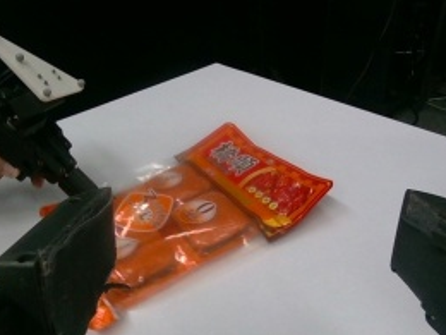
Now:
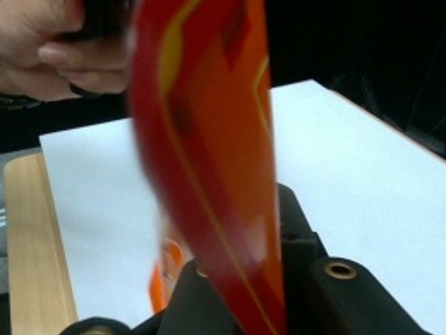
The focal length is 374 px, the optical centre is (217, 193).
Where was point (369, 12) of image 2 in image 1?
[262, 8]
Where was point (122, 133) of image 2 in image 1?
hidden
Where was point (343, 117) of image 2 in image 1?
[250, 86]
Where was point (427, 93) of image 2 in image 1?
[331, 71]
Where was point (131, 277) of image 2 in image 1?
hidden
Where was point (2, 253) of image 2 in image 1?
out of view
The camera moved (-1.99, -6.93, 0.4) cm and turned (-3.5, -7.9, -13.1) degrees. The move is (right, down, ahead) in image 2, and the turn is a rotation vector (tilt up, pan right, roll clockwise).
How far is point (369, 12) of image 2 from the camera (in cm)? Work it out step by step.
In image 1: (262, 8)
Lens distortion: small
Corrected for the turn = (262, 8) rotated by (3.5, 7.9, 13.1) degrees = (364, -6)
Parallax in y = -6 - 12 = -18 px
Pixels from centre = -6 - 193 = -199 px
Depth = (focal length * move down - pixels from centre * move ahead) / parallax = (374 * (-6.93) - (-199) * 0.4) / (-18) = (-2591.82 - (-79.6)) / (-18) = -2512.22 / (-18) = 139.6 cm
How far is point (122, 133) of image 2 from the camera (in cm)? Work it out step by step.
In image 1: hidden, so can't triangulate
Depth: about 56.8 cm
